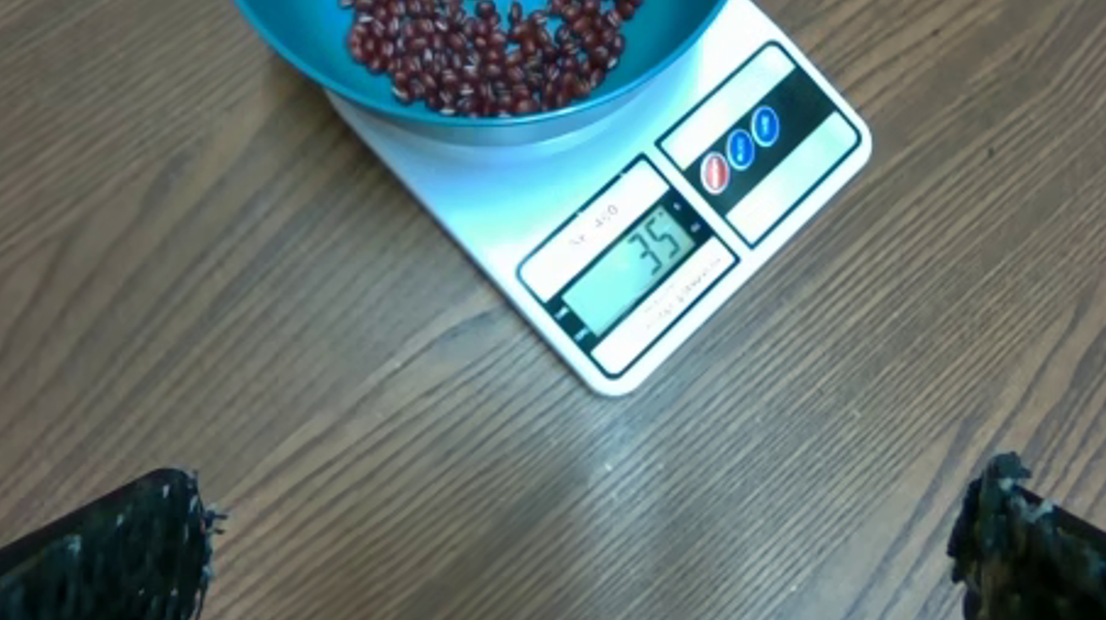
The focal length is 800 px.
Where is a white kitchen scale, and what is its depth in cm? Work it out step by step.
Location: (621, 220)
Endpoints: (471, 255), (751, 0)
Size in pixels = √((751 - 471)² + (255 - 0)²) = 379 px
Physical size ≈ 15.2 cm
Depth = focal length × physical size / size in pixels = 800 × 15.2 / 379 = 32.1 cm
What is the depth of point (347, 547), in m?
0.282
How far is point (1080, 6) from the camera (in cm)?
35.7
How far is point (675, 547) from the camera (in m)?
0.290
